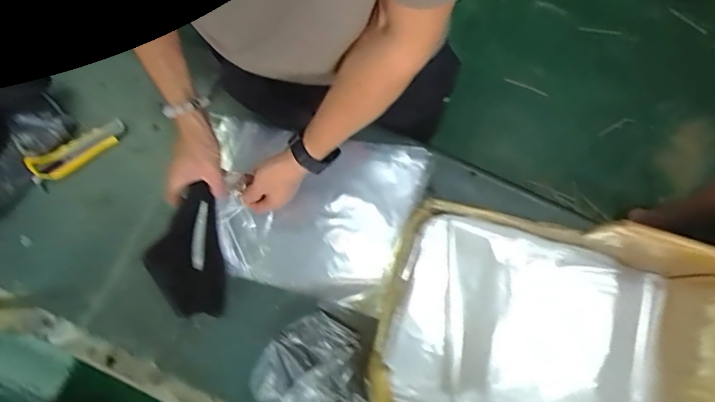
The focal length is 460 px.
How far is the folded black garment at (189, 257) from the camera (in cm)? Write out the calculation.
Opposite edges: (194, 182), (215, 316)
True span across the view ~ 18.6 cm
Span in the image = sqrt((215 - 194)**2 + (316 - 182)**2) = 136 px
Depth = focal length * true span / span in the image = 460 * 18.6 / 136 = 62.9 cm
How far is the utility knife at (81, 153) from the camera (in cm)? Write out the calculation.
Opposite edges: (29, 171), (127, 130)
True span across the view ~ 17.1 cm
Span in the image = sqrt((127 - 29)**2 + (171 - 130)**2) = 106 px
Depth = focal length * true span / span in the image = 460 * 17.1 / 106 = 74.2 cm
